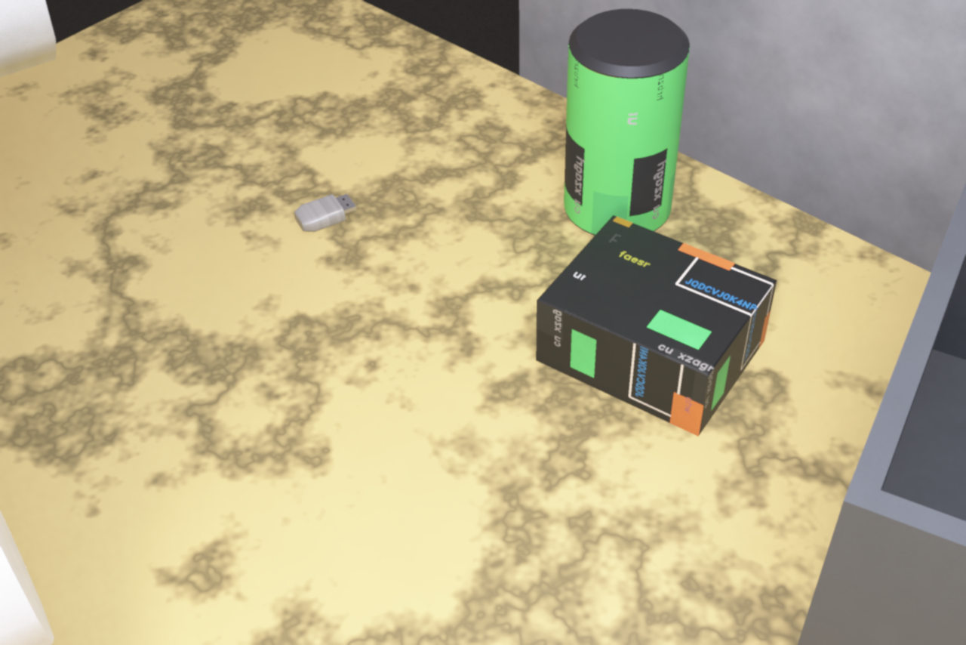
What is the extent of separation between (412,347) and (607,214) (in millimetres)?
142

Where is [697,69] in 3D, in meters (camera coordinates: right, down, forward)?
(0.216, -0.254, 1.197)

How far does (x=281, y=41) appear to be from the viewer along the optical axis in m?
0.878

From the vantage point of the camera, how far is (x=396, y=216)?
28.96 inches

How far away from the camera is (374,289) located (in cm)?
69.0

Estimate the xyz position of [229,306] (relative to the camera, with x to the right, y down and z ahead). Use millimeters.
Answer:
(-146, -9, 684)

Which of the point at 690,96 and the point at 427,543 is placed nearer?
the point at 427,543

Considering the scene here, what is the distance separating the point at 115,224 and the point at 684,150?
706 millimetres

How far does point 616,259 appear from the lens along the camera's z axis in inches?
24.91

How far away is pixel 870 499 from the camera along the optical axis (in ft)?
1.021

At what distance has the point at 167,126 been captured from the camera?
808mm

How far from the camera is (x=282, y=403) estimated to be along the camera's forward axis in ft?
2.069

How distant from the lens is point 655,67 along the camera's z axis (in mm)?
629

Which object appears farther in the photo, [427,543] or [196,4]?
[196,4]

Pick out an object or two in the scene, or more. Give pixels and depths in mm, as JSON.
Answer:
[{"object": "can", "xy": [623, 118], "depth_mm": 647}]

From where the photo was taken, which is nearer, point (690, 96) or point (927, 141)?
point (927, 141)

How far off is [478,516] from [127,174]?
0.355 meters

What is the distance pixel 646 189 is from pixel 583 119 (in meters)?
0.057
